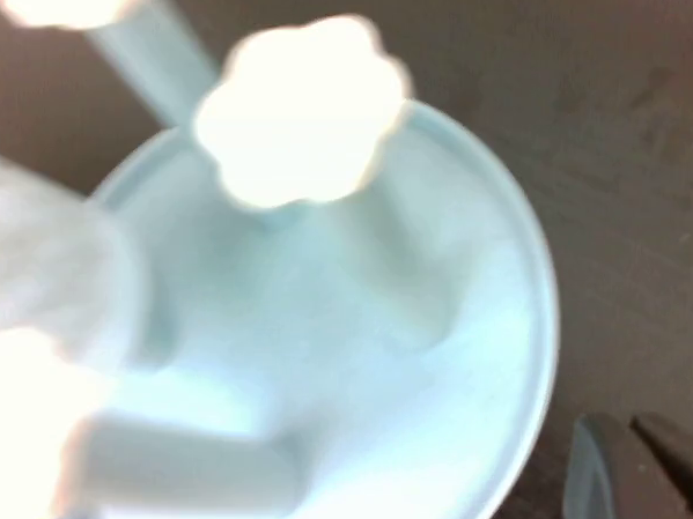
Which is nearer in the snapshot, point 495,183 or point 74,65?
point 495,183

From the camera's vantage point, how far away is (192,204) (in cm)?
30.7

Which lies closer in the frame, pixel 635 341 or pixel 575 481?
pixel 575 481

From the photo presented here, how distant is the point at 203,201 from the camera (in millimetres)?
306

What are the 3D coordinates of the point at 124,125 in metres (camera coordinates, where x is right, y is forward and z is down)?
(-0.107, 0.339, -0.065)

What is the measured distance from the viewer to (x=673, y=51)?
0.951 feet

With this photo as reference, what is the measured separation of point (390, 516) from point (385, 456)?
0.021 m

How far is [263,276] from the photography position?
0.289 meters

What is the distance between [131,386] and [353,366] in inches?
3.62

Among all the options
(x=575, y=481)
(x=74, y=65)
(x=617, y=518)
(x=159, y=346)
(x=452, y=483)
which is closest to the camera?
(x=617, y=518)

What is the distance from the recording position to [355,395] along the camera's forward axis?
0.868ft

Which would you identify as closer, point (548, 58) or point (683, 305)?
point (683, 305)

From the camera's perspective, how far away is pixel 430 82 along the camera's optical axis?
12.23 inches

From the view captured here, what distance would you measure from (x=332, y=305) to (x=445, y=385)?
5.5 cm

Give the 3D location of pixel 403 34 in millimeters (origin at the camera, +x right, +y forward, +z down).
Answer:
(26, 324, -104)

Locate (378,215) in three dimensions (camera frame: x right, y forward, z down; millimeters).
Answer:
(9, 184, -12)

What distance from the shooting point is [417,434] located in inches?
10.00

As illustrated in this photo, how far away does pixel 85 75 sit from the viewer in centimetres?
35.4

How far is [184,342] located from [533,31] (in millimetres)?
200

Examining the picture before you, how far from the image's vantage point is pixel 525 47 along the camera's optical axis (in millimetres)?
306

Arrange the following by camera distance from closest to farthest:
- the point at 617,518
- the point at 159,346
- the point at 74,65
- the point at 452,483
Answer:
the point at 617,518 < the point at 452,483 < the point at 159,346 < the point at 74,65

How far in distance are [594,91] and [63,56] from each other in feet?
0.850

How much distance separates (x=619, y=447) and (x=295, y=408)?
180 mm
